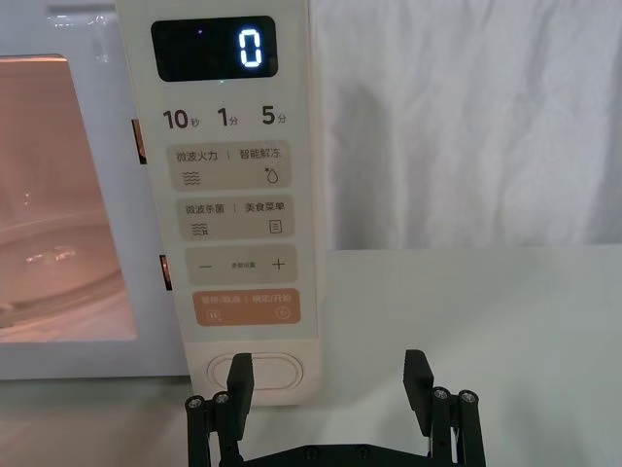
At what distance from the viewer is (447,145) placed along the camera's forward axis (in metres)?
0.517

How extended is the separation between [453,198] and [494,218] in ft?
0.224

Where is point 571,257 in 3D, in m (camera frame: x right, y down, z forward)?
(0.309, 0.025, 0.447)

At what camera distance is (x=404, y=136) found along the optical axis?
51.5cm

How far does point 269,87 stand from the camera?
17.0 centimetres

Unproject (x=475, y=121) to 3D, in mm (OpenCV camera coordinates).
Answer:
(218, -151, 502)

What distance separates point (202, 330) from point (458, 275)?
29.9 cm

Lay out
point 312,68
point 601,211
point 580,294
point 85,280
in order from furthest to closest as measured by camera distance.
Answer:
point 601,211 → point 580,294 → point 85,280 → point 312,68

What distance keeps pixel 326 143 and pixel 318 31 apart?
137 mm

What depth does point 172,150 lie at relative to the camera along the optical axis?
181mm

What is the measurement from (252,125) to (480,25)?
0.421 m

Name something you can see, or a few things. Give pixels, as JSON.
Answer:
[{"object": "button", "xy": [258, 371]}]

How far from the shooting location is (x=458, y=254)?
0.466 metres

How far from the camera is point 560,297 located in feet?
1.223

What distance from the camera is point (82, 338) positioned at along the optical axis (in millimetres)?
258

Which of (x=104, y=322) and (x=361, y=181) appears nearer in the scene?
(x=104, y=322)

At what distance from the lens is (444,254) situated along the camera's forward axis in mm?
467

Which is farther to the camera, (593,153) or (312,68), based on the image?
(593,153)
